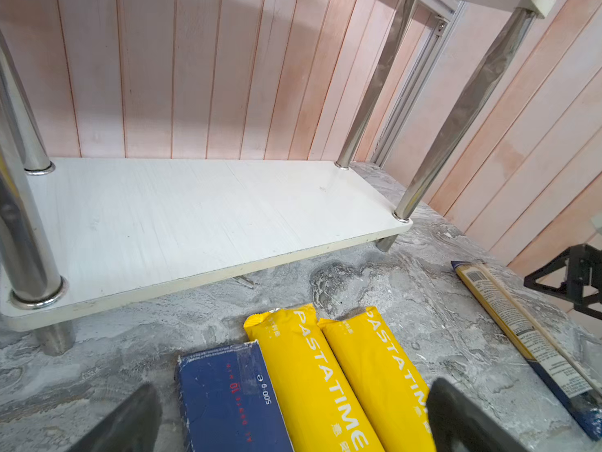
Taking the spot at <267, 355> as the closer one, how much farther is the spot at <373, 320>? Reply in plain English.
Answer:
The gap is 0.073 metres.
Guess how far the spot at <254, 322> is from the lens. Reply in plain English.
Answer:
Estimated at 0.282 metres.
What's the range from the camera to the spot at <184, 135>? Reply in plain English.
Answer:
Maybe 0.528 metres.
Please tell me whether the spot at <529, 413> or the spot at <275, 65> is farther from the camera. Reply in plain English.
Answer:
The spot at <275, 65> is the farther one.
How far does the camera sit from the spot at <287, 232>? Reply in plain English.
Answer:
I'd estimate 0.334 metres.
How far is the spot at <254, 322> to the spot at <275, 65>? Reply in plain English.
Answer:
My estimate is 0.478 metres.
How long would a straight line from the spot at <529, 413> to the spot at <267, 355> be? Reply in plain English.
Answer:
About 0.336 metres apart.
